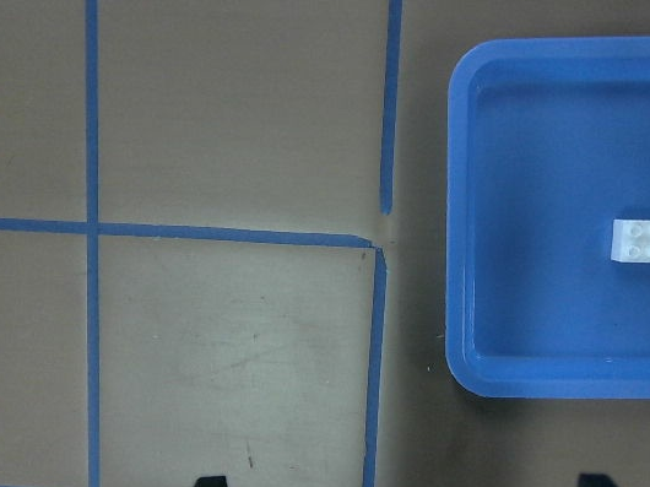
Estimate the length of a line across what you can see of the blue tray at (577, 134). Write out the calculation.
Physical size ≈ 26.6 cm
Opposite edges: (598, 38), (598, 396)
Size in the image = 396 - 38 = 358 px
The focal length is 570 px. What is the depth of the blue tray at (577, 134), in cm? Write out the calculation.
Distance from the camera = focal length * physical size / size in the image = 570 * 26.6 / 358 = 42.4 cm
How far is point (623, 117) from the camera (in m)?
0.438
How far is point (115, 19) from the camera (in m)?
0.452
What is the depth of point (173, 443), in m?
0.494
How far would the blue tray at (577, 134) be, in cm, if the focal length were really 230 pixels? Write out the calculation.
Distance from the camera = focal length * physical size / size in the image = 230 * 26.6 / 358 = 17.1 cm
